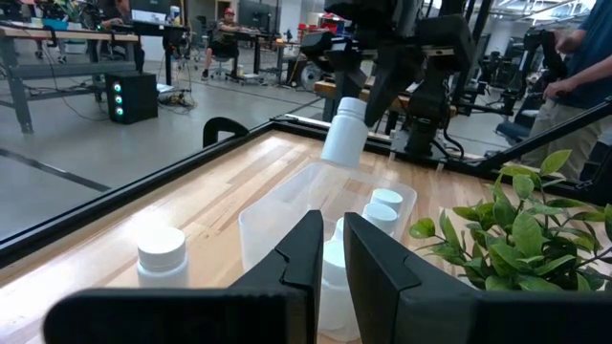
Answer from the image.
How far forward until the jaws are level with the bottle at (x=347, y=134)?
21.1 cm.
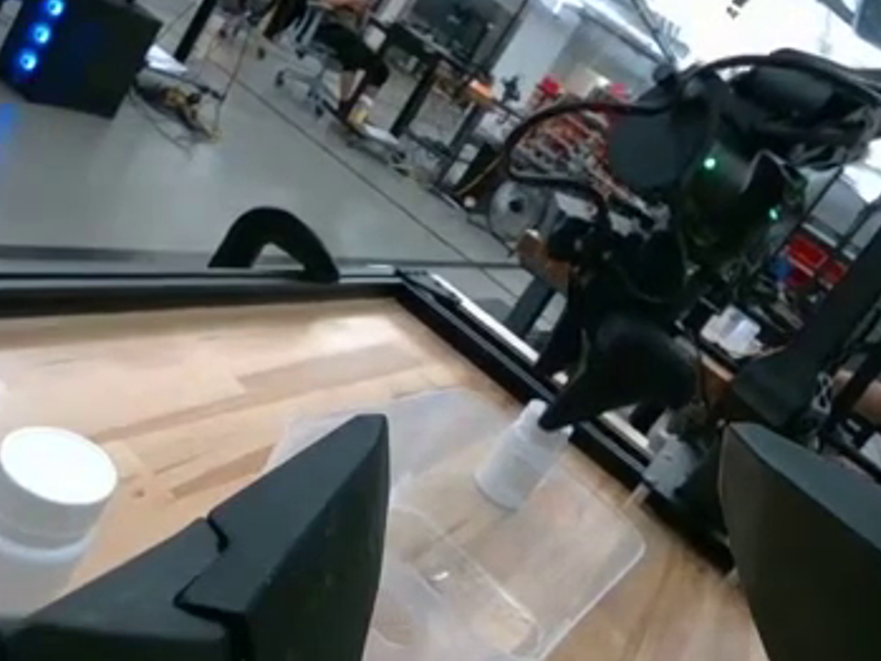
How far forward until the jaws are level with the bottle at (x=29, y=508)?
11.1 cm.
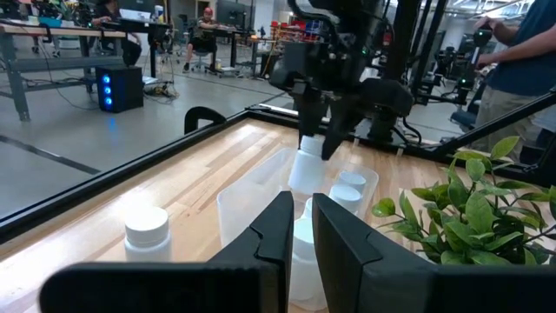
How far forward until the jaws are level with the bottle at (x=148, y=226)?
11.0 cm.
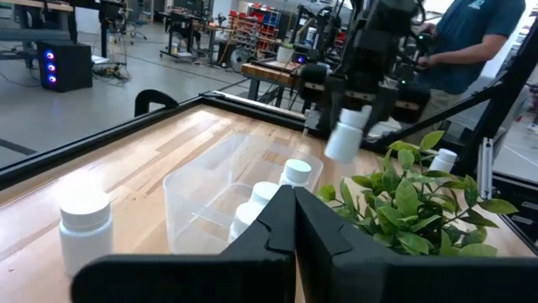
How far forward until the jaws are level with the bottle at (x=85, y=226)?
9.2 cm.
